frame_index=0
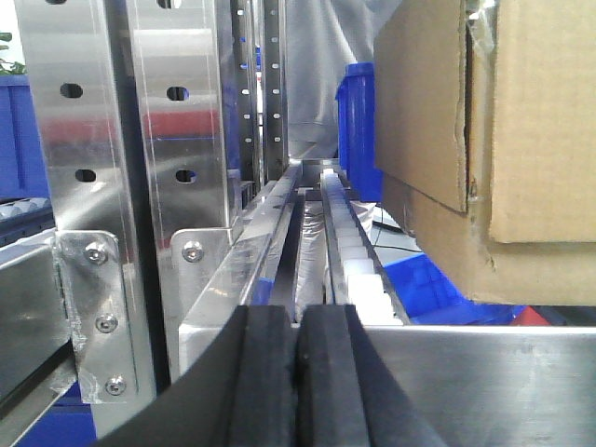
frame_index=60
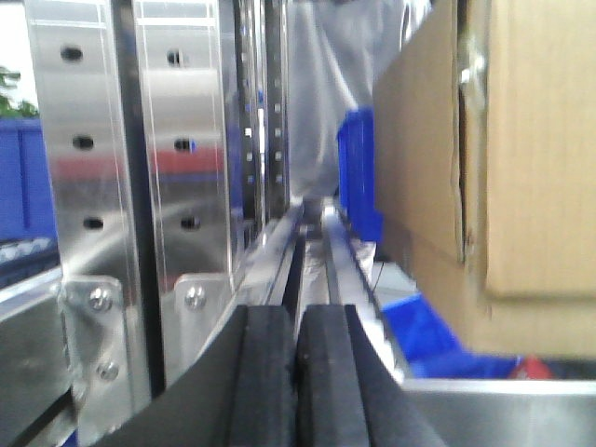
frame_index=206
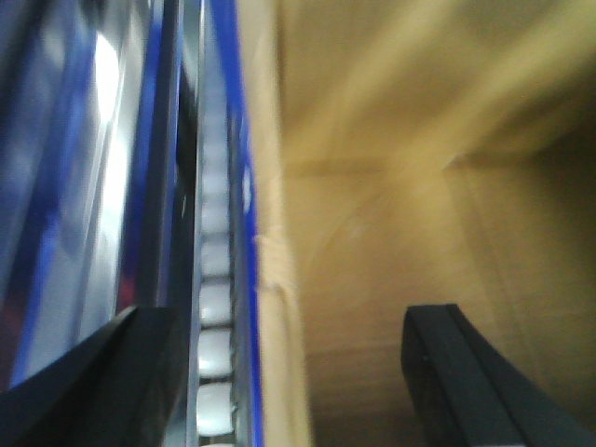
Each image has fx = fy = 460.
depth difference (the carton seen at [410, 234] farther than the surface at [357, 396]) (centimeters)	5.4
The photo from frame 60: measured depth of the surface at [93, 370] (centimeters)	30.1
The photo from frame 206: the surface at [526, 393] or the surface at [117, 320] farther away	surface at [117, 320]
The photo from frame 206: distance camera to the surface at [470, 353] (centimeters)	9.4
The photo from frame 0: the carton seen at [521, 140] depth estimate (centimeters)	22.4
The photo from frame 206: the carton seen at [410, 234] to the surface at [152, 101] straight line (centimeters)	25.9
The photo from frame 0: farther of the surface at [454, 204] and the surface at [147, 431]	surface at [454, 204]
